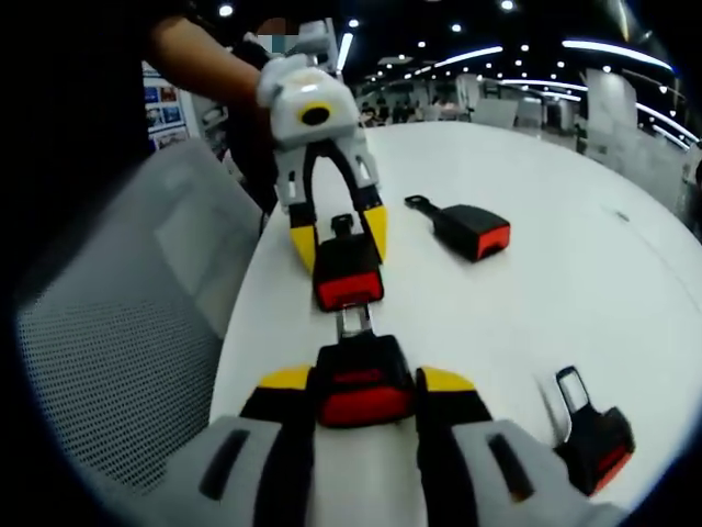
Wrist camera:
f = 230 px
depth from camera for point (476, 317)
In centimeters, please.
~14.7cm
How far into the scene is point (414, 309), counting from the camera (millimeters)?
~165mm
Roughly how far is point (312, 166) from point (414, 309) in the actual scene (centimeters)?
~16.3cm
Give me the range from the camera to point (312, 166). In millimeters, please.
~210mm
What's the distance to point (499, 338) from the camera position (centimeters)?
~13.0cm
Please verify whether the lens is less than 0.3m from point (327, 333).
yes
